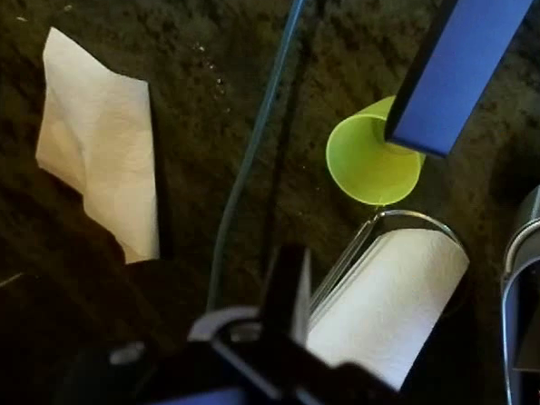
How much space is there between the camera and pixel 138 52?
0.663m

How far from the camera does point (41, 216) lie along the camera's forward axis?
0.853 metres

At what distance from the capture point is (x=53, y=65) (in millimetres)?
705

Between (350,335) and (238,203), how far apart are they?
0.273 metres

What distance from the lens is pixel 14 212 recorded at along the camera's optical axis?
2.865 feet

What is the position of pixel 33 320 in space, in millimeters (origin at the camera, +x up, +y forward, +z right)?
(-161, 965, -320)

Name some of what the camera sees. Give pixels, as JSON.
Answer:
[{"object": "blue bar", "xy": [490, 14]}]

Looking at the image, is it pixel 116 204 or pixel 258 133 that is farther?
pixel 116 204

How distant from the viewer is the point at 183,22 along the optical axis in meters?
0.625

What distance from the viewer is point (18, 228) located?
2.898 feet

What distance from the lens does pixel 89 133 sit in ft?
2.351

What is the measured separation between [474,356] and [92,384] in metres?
0.611

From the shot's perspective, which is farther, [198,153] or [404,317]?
[198,153]

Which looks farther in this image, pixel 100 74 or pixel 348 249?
pixel 100 74

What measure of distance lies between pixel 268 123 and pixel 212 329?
52.6 cm

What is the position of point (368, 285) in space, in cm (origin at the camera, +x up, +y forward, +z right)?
(-6.5, 51.2, 7.6)

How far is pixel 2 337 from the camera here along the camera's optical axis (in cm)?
101.5

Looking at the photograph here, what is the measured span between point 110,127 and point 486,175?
1.249 ft
